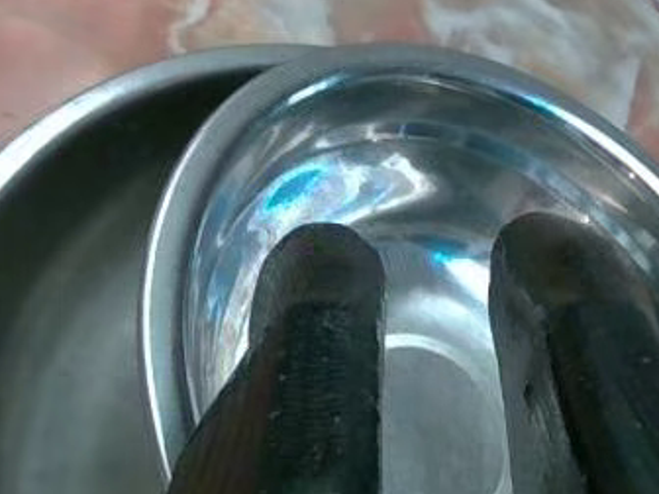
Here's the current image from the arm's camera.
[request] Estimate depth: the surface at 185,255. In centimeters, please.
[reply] Approximately 12.5 centimeters
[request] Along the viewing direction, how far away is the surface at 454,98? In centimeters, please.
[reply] Approximately 17.4 centimeters
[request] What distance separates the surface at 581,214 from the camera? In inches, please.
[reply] Approximately 7.4 inches
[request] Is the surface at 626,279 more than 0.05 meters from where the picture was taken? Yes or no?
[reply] Yes
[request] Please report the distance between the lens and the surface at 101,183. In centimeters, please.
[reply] Approximately 16.3 centimeters
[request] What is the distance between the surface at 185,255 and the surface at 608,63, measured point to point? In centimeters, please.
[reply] Approximately 24.1 centimeters
